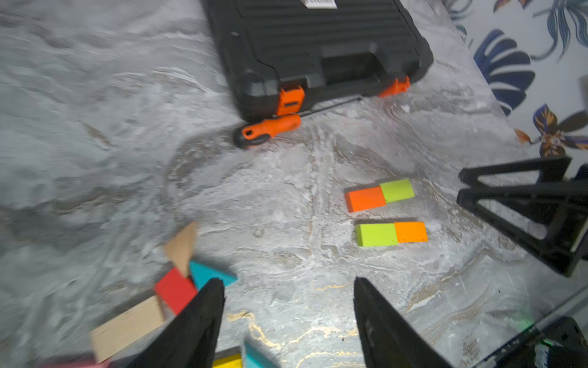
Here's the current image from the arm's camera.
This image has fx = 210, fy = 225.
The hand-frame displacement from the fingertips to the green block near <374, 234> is 12.5 centimeters to the right, 12.3 centimeters down and 17.0 centimeters forward.
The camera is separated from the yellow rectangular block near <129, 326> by 20.9 centimeters.
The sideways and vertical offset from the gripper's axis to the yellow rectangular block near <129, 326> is 16.3 centimeters to the left and 13.6 centimeters down.
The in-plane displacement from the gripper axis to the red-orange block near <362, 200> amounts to 11.1 centimeters to the right and 8.7 centimeters down.
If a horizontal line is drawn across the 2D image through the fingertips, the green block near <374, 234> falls above it.
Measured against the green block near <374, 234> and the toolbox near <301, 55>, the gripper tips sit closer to the green block.
